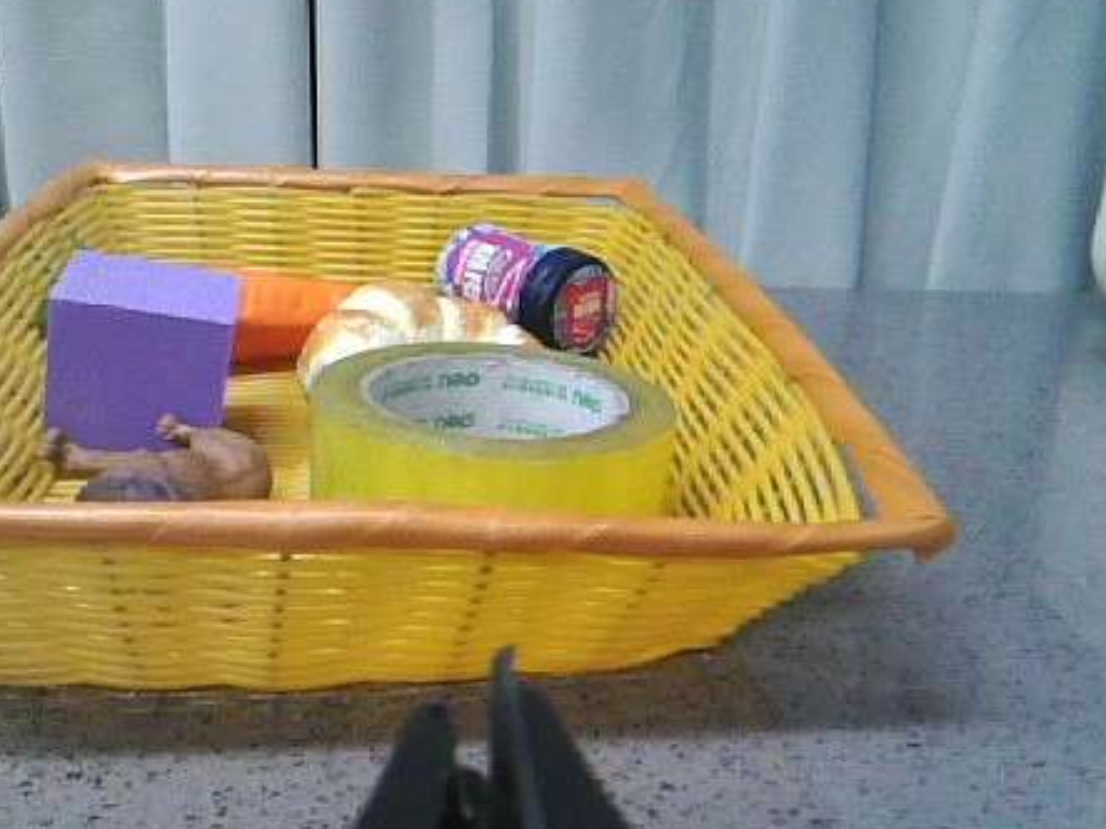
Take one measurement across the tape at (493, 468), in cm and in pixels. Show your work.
True size ≈ 10.2 cm
Edges: (314, 414), (673, 436)
Apparent size = √((673 − 314)² + (436 − 414)²) = 360 px
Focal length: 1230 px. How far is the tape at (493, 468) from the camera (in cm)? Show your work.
Distance from the camera = focal length × true size / apparent size = 1230 × 10.2 / 360 = 34.9 cm
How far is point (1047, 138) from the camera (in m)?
0.73
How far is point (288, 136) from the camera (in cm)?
73.3
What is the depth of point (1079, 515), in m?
0.43
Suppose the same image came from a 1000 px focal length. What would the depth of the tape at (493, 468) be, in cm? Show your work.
Distance from the camera = focal length × true size / apparent size = 1000 × 10.2 / 360 = 28.3 cm
